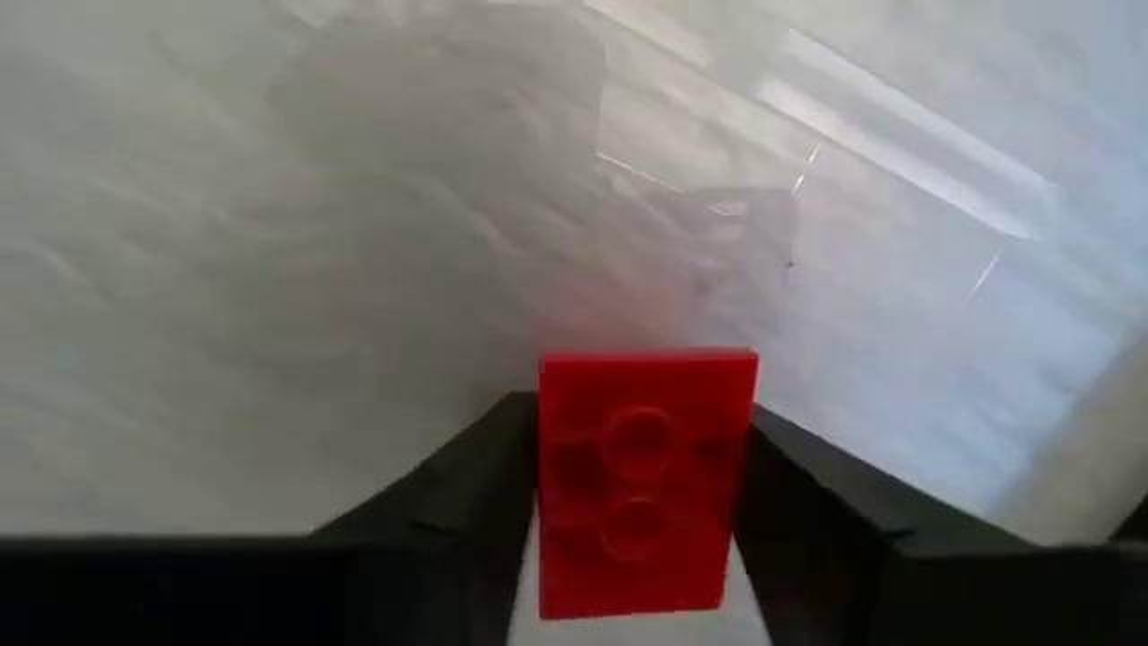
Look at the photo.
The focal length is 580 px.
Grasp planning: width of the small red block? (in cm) 3.1 cm
